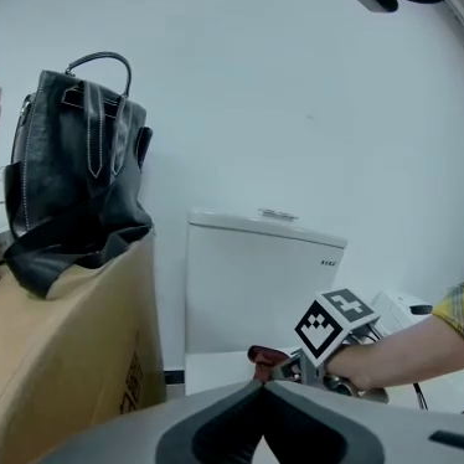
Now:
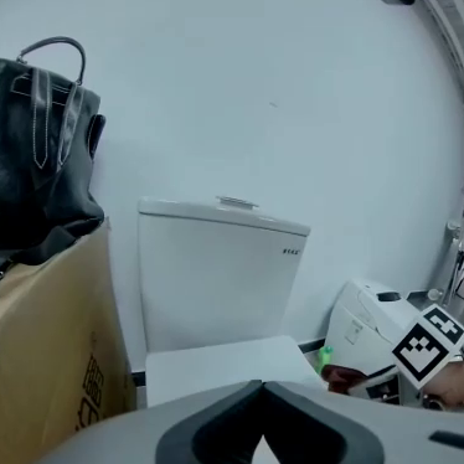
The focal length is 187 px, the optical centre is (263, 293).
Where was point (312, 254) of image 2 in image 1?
[348, 266]
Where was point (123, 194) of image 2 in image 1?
[168, 204]
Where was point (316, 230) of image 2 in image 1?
[353, 242]
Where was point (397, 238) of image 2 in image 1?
[432, 249]
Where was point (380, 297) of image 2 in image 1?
[412, 309]
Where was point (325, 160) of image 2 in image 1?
[360, 172]
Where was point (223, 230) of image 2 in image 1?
[266, 241]
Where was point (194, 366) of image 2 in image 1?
[231, 369]
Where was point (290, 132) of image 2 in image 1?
[326, 144]
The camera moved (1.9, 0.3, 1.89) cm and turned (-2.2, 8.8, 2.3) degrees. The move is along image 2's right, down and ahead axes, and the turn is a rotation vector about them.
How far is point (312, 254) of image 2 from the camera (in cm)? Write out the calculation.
In image 1: (348, 266)
Lens distortion: too large to triangulate
Depth by eye ≈ 74.1 cm
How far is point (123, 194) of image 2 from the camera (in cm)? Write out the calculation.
In image 1: (168, 204)
Lens distortion: too large to triangulate
Depth by eye ≈ 36.2 cm
